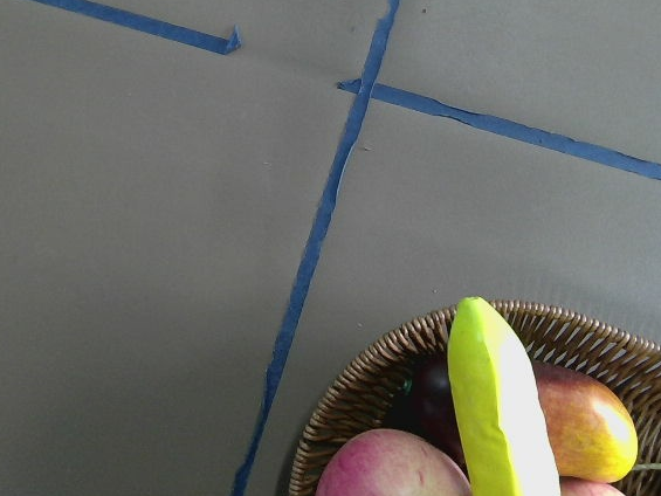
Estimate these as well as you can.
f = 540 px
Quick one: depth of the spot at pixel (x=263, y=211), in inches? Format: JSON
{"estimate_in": 13.6}
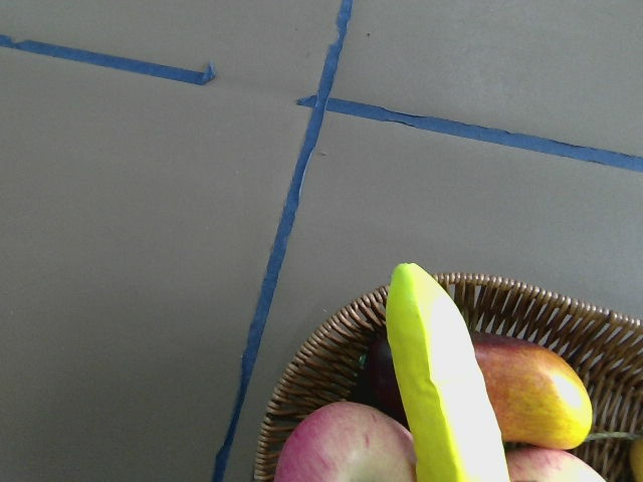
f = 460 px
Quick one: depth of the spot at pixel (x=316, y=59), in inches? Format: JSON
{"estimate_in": 13.6}
